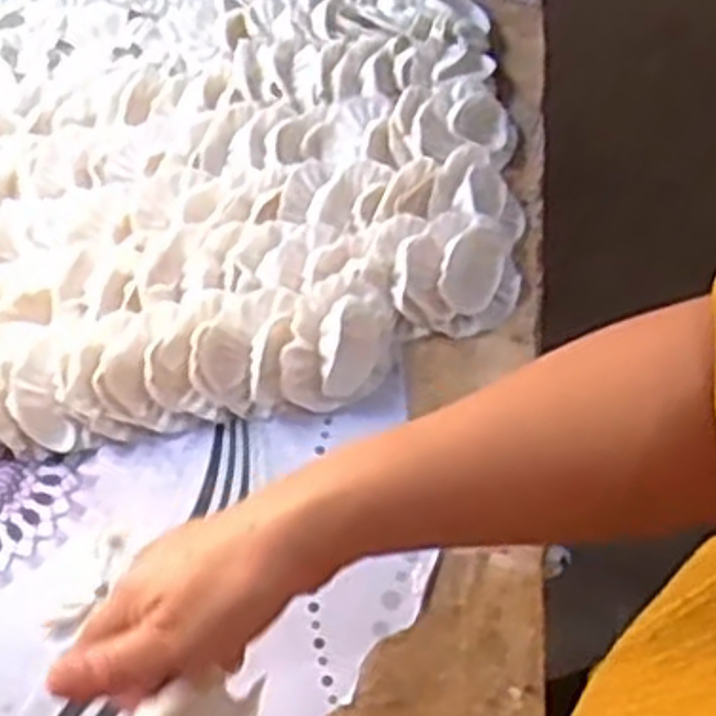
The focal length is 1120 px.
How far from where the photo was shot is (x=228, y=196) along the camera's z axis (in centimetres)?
68.2

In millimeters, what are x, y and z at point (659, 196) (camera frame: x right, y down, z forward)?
(335, -181, 1249)

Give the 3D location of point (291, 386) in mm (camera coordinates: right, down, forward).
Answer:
(-37, 15, 627)

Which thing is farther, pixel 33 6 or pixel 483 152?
pixel 33 6

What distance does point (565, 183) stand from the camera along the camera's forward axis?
4.099 feet

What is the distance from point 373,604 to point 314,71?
0.345 m

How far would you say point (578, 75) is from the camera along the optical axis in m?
1.098

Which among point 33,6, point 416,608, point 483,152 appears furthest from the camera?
point 33,6

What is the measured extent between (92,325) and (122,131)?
0.150m

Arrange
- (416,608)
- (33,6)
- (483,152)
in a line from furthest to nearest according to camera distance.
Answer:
1. (33,6)
2. (483,152)
3. (416,608)

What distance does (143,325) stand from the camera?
0.621 m

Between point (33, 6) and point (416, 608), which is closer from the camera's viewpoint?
point (416, 608)

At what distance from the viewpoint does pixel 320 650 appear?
576 millimetres

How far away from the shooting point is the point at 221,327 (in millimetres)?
615

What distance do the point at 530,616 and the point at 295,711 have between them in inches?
5.03

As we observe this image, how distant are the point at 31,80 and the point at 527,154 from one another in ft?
1.121

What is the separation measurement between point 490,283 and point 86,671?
1.199 ft

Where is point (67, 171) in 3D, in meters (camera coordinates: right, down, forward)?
(-0.183, -0.117, 0.692)

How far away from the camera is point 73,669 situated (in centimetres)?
42.2

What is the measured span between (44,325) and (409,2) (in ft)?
1.108

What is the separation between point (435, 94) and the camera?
725 mm

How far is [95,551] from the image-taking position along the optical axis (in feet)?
1.946
